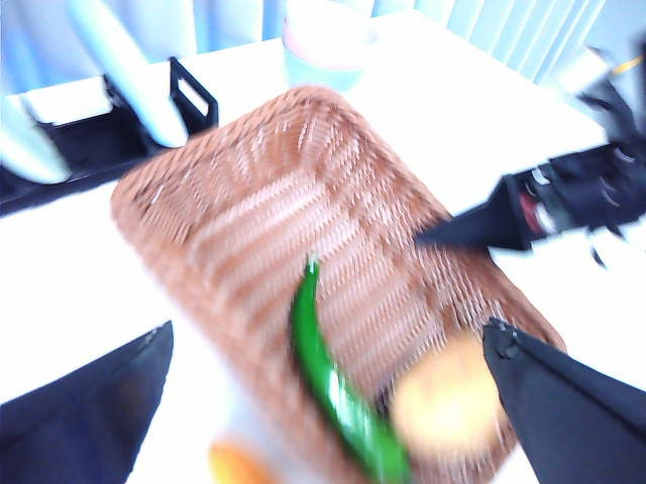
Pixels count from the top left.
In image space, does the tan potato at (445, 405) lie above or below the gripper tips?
below

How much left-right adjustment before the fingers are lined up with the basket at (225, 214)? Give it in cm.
9.5 cm left

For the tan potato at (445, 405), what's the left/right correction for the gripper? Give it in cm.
2.1 cm right

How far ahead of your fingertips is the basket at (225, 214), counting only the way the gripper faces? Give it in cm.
28.0 cm

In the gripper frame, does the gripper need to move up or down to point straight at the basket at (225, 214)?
down

